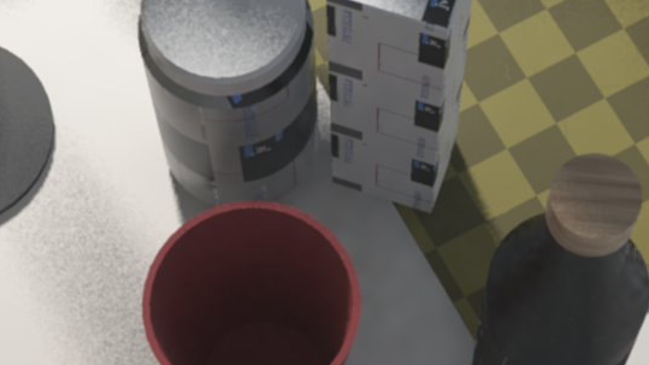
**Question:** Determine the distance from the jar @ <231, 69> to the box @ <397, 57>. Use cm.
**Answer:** Approx. 6.6 cm

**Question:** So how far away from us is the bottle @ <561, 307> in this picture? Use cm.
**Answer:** Approx. 70.5 cm

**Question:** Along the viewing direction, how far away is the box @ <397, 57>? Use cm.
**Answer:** Approx. 75.8 cm

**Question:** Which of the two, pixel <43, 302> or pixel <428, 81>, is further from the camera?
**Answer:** Pixel <43, 302>

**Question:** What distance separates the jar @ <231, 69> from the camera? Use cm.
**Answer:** Approx. 77.6 cm

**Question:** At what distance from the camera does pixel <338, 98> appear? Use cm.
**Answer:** Approx. 81.3 cm

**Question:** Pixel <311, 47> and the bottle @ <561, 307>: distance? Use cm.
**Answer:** Approx. 16.3 cm

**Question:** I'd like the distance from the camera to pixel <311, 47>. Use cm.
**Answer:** Approx. 80.1 cm

